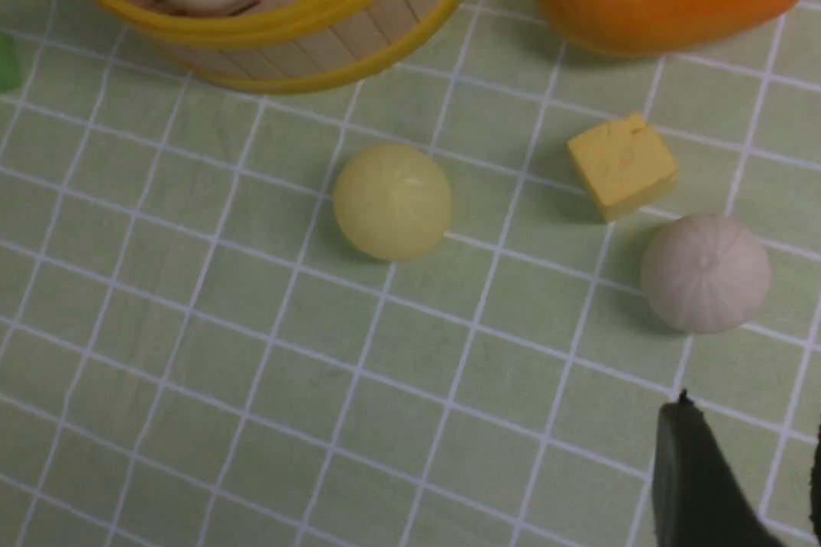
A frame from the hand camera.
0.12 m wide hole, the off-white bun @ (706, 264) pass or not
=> Yes.
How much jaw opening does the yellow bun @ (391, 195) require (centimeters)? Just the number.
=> 5.5
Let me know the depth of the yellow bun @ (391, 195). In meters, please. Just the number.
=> 0.313
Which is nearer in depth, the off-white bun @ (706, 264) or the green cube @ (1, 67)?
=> off-white bun
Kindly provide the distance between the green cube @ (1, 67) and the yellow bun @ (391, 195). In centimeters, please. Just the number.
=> 25.4
